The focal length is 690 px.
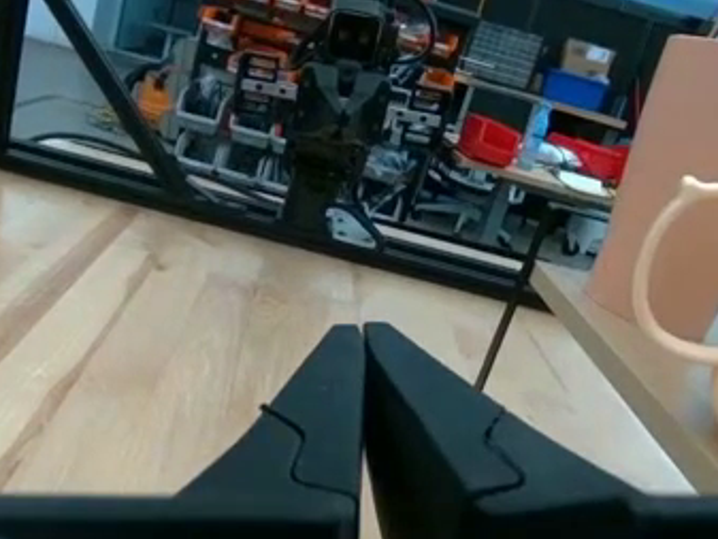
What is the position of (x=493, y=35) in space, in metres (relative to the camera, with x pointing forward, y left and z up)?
(4.441, -0.848, 1.511)

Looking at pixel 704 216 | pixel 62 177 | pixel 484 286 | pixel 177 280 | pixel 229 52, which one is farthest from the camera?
pixel 229 52

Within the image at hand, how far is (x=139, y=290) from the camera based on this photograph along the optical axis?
0.547 meters

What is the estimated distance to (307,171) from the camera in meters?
0.748

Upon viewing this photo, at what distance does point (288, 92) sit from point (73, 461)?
1.152ft

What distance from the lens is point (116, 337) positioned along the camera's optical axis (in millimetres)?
470

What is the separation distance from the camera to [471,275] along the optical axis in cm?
79.9

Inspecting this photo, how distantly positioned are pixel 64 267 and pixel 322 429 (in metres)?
0.529

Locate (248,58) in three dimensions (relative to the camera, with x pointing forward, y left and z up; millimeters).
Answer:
(571, 96, 180)

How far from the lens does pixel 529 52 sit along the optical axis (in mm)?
4465

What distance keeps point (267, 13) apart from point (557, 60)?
296.9 centimetres

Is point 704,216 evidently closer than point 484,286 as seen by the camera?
Yes

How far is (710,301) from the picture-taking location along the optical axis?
1.098ft

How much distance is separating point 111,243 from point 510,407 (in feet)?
1.225

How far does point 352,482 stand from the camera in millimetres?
62

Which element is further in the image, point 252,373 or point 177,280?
point 177,280

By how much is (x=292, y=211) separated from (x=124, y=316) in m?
0.299

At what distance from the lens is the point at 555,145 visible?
8.807 feet

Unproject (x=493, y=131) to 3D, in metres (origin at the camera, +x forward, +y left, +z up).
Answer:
(2.408, -0.455, 0.481)

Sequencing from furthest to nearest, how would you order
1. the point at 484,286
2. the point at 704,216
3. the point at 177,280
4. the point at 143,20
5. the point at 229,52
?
1. the point at 143,20
2. the point at 229,52
3. the point at 484,286
4. the point at 177,280
5. the point at 704,216

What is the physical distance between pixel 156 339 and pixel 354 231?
35.5 centimetres

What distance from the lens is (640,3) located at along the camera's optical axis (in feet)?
15.373
